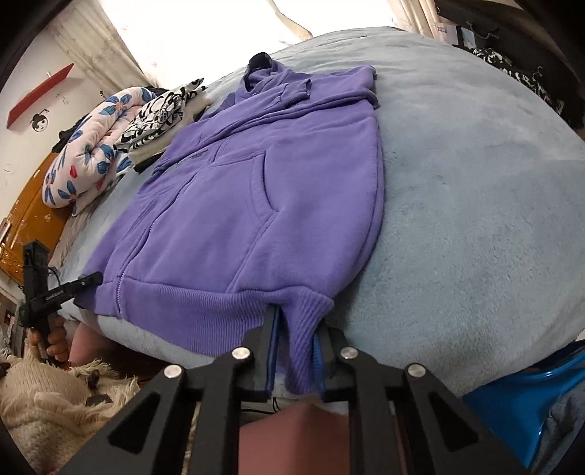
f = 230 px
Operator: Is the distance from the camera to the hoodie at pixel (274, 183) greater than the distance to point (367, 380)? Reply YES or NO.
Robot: YES
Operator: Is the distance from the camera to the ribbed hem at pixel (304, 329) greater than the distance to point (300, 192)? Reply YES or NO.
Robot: NO
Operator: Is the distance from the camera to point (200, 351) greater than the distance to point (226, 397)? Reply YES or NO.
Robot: YES
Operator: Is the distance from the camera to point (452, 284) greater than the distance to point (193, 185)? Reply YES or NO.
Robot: NO
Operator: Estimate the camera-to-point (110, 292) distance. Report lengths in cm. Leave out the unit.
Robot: 20
